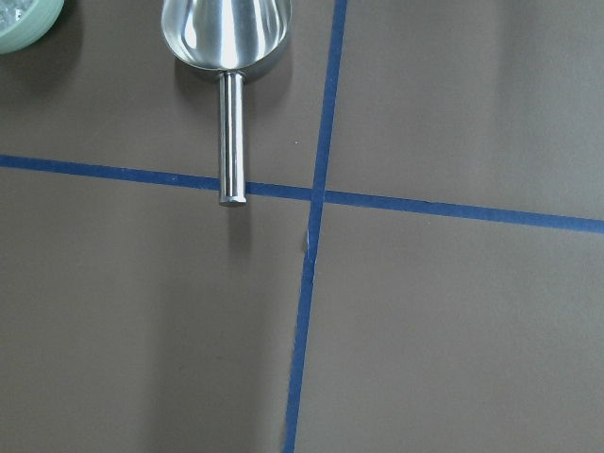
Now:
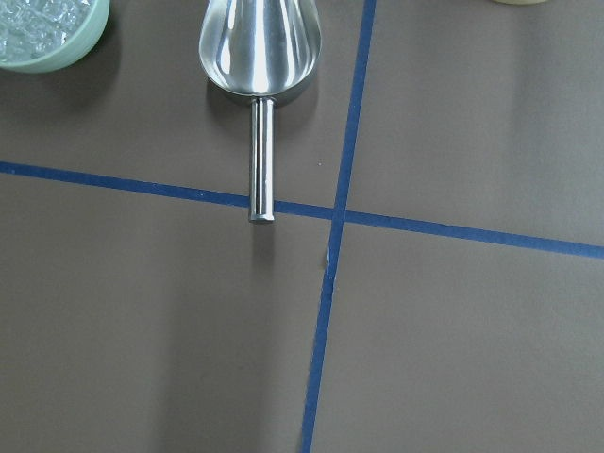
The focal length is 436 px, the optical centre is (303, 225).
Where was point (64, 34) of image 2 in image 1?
[18, 11]
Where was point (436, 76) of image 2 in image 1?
[417, 45]
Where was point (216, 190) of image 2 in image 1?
[188, 173]
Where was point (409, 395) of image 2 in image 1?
[395, 381]
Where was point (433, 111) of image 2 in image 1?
[415, 82]
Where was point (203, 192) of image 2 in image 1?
[174, 176]
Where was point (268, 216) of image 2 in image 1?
[239, 198]
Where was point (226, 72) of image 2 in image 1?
[192, 46]
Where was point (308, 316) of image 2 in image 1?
[288, 302]
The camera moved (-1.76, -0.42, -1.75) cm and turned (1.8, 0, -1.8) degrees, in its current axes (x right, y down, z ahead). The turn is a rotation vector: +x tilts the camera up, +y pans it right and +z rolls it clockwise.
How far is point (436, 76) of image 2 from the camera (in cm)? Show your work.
In image 1: (417, 45)
Lens distortion: small
Without the rotation = (417, 45) rotated by (-1.8, 0, 1.8) degrees = (421, 64)
Shift in x = 421 − 436 = -15 px
Pixels from centre = 421 − 303 = 118 px
Depth = (focal length × move right − pixels from centre × move ahead) ÷ shift = (436 × (-1.76) − 118 × (-1.75)) ÷ (-15) = (-767.36 − (-206.5)) ÷ (-15) = -560.86 ÷ (-15) = 37.4 cm
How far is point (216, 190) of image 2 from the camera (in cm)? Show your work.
In image 1: (188, 173)
Lens distortion: small
Without the rotation = (188, 173) rotated by (-1.8, 0, 1.8) degrees = (190, 183)
Shift in x = 190 − 216 = -26 px
Pixels from centre = 190 − 303 = -113 px
Depth = (focal length × move right − pixels from centre × move ahead) ÷ shift = (436 × (-1.76) − (-113) × (-1.75)) ÷ (-26) = (-767.36 − 197.75) ÷ (-26) = -965.11 ÷ (-26) = 37.1 cm
